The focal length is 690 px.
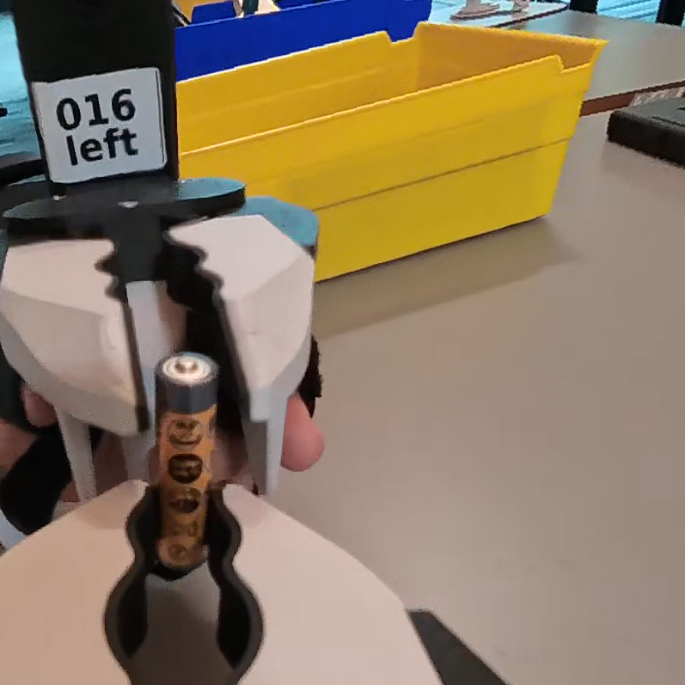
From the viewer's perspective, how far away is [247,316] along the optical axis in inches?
5.06

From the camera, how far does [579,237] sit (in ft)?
1.791

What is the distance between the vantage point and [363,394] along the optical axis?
0.384 m

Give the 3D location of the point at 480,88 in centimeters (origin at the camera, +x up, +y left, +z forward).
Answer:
(13.6, -6.9, 49.2)

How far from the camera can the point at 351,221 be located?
496 millimetres

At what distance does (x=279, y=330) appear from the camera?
0.434 ft

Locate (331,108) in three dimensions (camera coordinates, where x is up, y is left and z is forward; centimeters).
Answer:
(18.3, 2.3, 67.7)

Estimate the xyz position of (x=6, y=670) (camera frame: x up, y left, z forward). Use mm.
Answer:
(-39, 40, 70)

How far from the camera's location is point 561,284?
484 millimetres

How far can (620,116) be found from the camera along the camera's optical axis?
2.327ft

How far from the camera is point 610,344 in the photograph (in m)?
0.418

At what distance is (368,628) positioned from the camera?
0.089 meters
